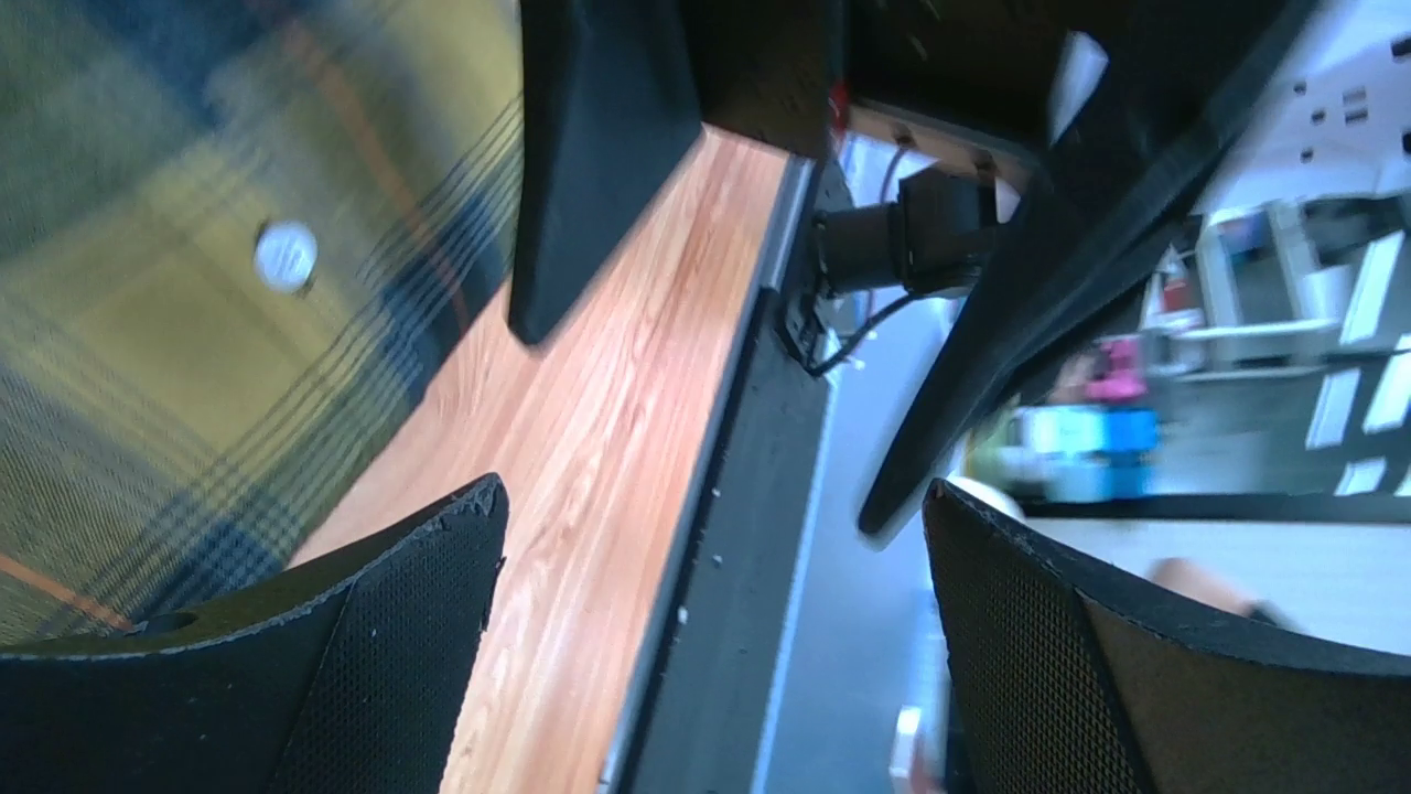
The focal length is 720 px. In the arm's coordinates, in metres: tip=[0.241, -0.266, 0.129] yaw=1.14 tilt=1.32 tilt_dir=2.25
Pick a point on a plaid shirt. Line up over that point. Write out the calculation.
Plaid shirt: pixel (213, 119)
Spot straight below the gripper: (711, 495)
Gap right in the image: about -0.066 m
Gap up in the image: about 0.075 m
Image right, in the arm's axes = (cos(yaw), sin(yaw)) = (cos(1.14), sin(1.14)) = (0.418, 0.909)
Image up, in the arm's axes = (-sin(yaw), cos(yaw)) = (-0.909, 0.418)
Move = gap right * image right + gap up * image up = -0.066 * (0.418, 0.909) + 0.075 * (-0.909, 0.418) = (-0.096, -0.029) m
Goal = tip + move = (0.241, -0.266) + (-0.096, -0.029) = (0.145, -0.295) m
Length of the move = sqrt((-0.096)^2 + (-0.029)^2) = 0.100 m
Already lined up (within 0.02 m)? 0.100 >= 0.02, so no
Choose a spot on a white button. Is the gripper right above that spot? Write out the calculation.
White button: pixel (287, 249)
Spot straight below the gripper: (711, 495)
Gap right in the image: about -0.046 m
Gap up in the image: about 0.055 m
Image right, in the arm's axes = (cos(yaw), sin(yaw)) = (cos(1.14), sin(1.14)) = (0.418, 0.909)
Image up, in the arm's axes = (-sin(yaw), cos(yaw)) = (-0.909, 0.418)
Move = gap right * image right + gap up * image up = -0.046 * (0.418, 0.909) + 0.055 * (-0.909, 0.418) = (-0.069, -0.019) m
Goal = tip + move = (0.241, -0.266) + (-0.069, -0.019) = (0.172, -0.285) m
Length of the move = sqrt((-0.069)^2 + (-0.019)^2) = 0.072 m
Lined up (within 0.02 m)? 0.072 >= 0.02, so no
